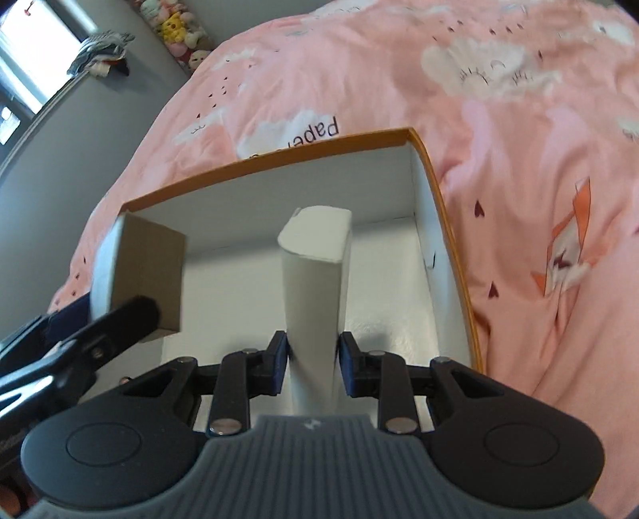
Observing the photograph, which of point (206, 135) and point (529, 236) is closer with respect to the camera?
point (529, 236)

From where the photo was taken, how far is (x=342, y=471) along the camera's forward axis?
0.042m

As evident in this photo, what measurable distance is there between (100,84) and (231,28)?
34.86 inches

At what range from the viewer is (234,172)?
0.827 ft

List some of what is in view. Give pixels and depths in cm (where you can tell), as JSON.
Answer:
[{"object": "gold box", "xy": [148, 276], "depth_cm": 13.6}, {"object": "tall white box", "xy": [316, 280]}]

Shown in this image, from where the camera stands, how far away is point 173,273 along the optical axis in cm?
14.8

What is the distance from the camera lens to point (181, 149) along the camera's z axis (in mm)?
479

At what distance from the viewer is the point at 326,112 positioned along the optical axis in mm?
321

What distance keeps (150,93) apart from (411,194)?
1817mm

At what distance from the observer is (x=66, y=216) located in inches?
39.86

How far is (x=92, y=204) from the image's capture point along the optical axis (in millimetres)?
1141

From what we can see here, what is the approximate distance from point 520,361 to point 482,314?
0.049 metres

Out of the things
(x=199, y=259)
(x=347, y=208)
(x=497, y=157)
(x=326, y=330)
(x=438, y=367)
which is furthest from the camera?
(x=199, y=259)

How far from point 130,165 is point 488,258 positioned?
757 millimetres

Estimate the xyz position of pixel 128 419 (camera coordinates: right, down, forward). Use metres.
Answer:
(-0.041, 0.033, 0.051)

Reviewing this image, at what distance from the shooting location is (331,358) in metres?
0.121

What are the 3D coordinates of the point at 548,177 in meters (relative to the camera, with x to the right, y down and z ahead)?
(0.197, -0.078, 0.185)

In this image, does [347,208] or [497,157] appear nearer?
[497,157]
